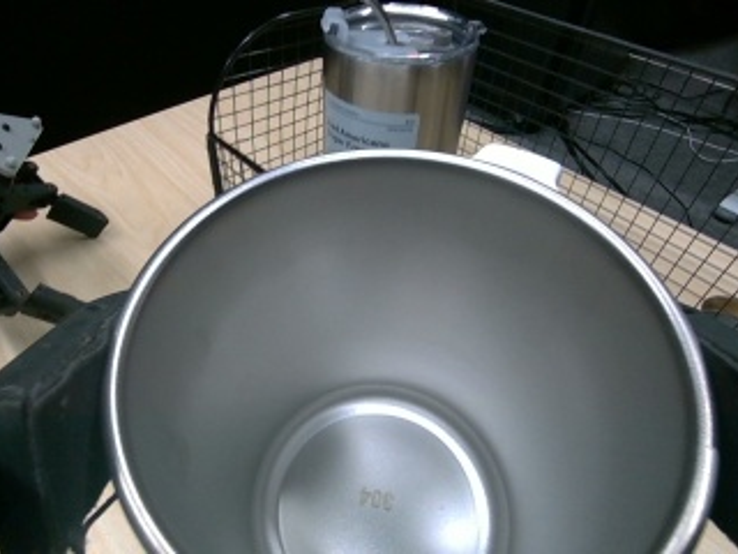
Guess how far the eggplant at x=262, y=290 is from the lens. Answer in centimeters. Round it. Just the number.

Eggplant not found

